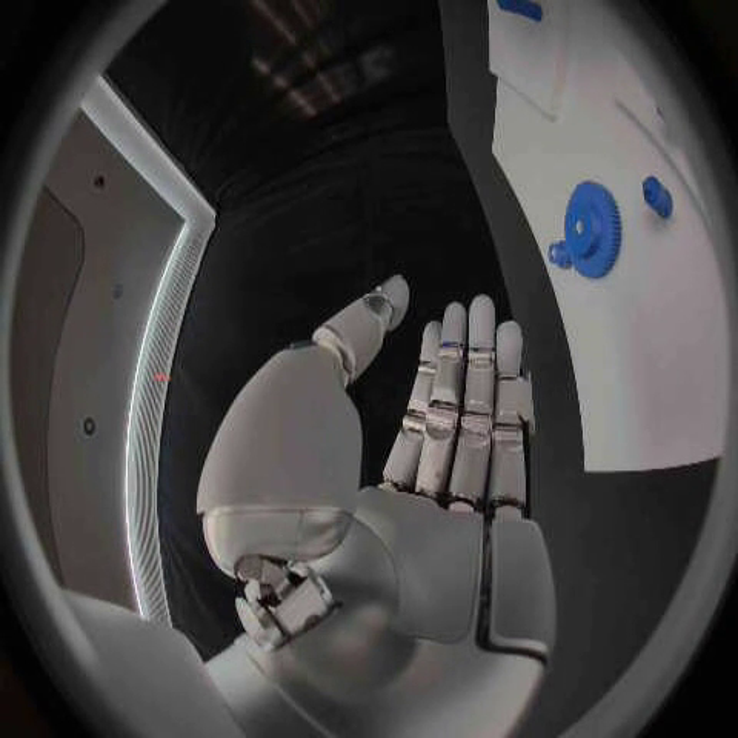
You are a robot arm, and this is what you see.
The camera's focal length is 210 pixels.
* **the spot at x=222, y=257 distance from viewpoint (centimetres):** 103.6
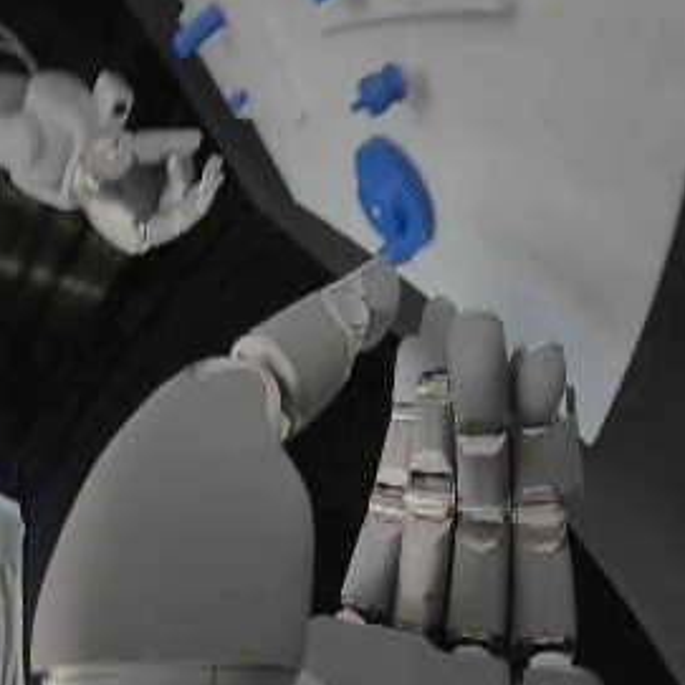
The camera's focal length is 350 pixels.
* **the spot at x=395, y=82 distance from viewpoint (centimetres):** 12.6
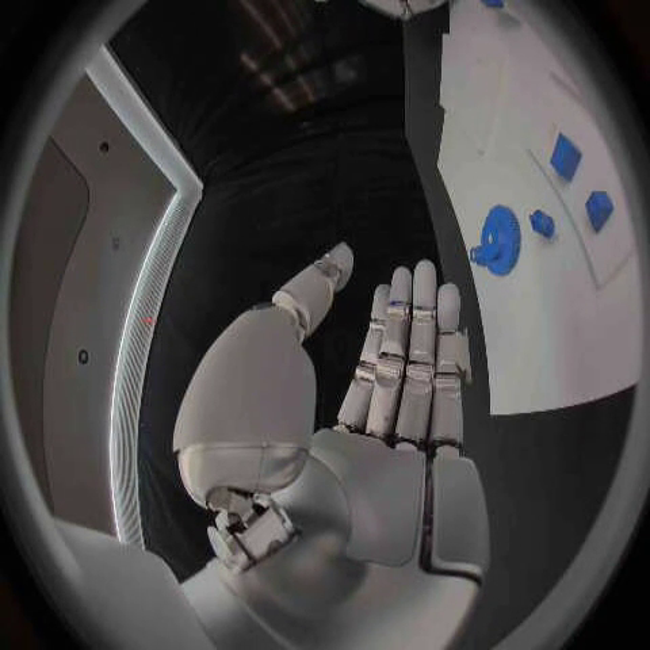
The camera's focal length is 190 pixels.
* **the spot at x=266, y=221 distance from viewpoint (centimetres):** 92.2
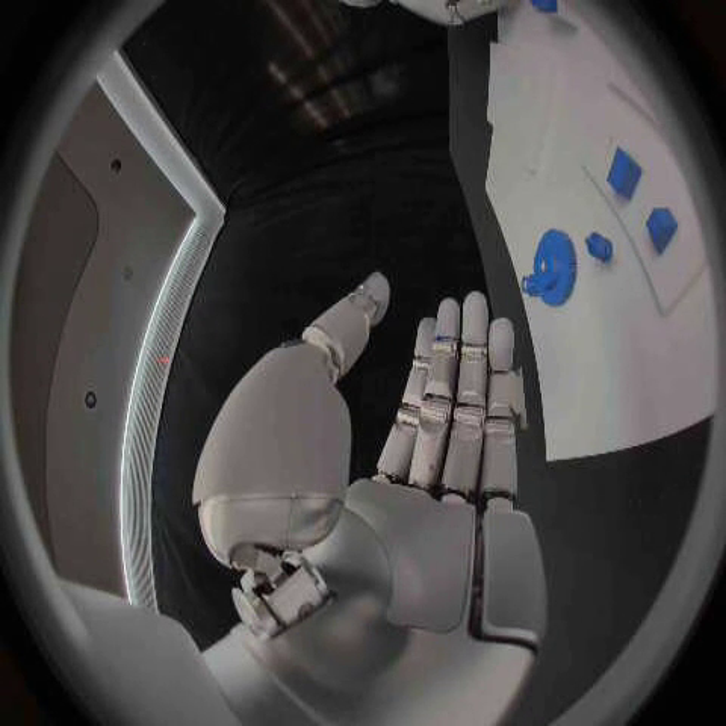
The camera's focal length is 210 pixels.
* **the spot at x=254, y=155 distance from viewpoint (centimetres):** 99.6
